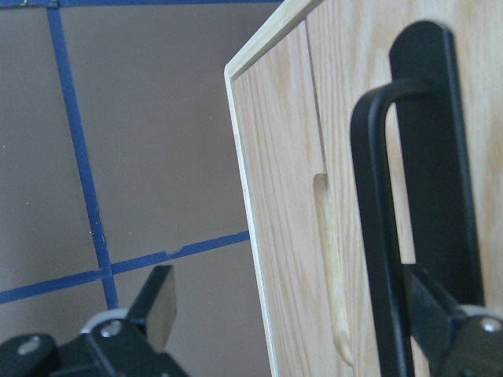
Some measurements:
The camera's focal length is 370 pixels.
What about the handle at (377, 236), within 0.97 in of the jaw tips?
No
